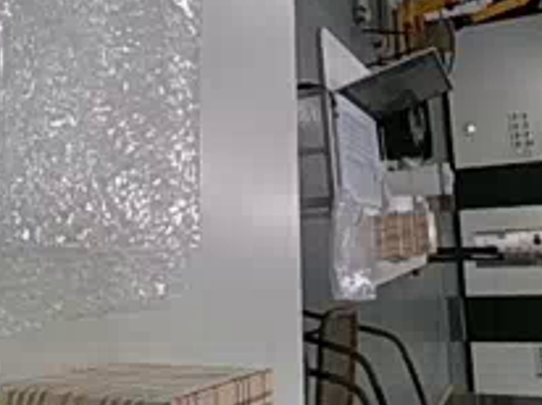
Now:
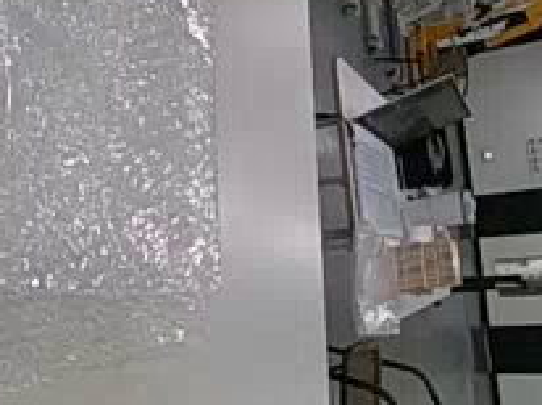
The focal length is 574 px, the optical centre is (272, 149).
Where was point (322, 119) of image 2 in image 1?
[305, 89]
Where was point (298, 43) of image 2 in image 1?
[282, 13]
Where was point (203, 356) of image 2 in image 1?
[183, 310]
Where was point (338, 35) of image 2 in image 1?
[325, 5]
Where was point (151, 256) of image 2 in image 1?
[133, 214]
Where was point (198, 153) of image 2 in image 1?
[180, 119]
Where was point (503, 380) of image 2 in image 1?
[477, 347]
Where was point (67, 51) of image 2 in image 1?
[55, 17]
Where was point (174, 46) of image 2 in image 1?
[159, 14]
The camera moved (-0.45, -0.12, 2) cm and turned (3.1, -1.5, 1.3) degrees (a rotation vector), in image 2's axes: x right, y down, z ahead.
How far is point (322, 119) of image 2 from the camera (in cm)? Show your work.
Same point in image 1: (305, 89)
Lens distortion: small
Corrected for the turn = (305, 89) rotated by (-3.1, 1.5, -1.3) degrees = (319, 119)
Disparity in x = 319 − 322 = -3 px, too small to triangulate
Estimated depth ≈ 121.8 cm
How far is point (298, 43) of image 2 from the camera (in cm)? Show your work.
Same point in image 1: (282, 13)
Lens distortion: small
Corrected for the turn = (282, 13) rotated by (-3.1, 1.5, -1.3) degrees = (294, 45)
Disparity in x = 294 − 298 = -4 px, too small to triangulate
Estimated depth ≈ 70.6 cm
